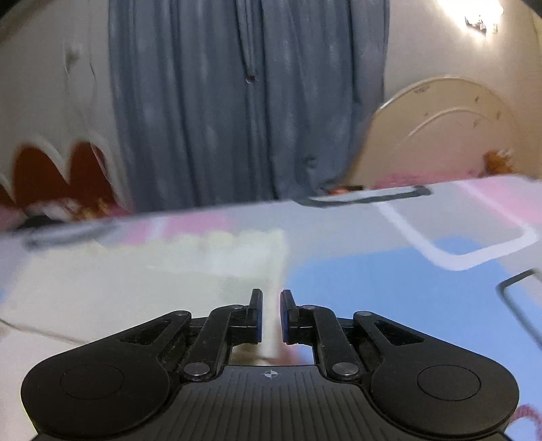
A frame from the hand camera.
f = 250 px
Straight-line distance, the bed sheet @ (389, 294) to point (138, 184): 1250 mm.
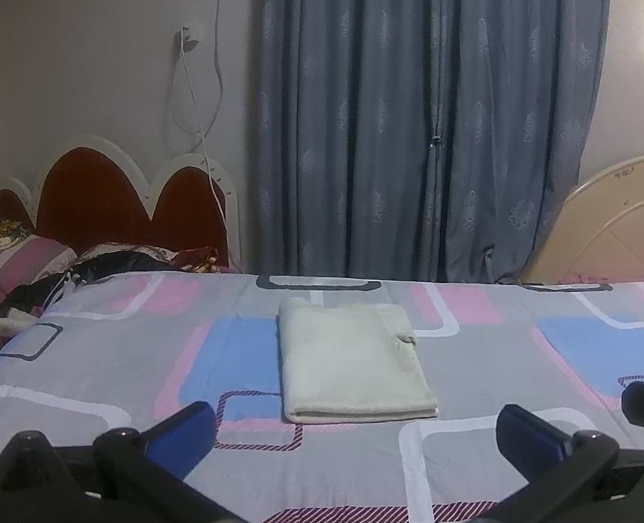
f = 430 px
Straight-line distance, point (422, 151) to the pale cream folded cloth @ (351, 360): 1323 mm.
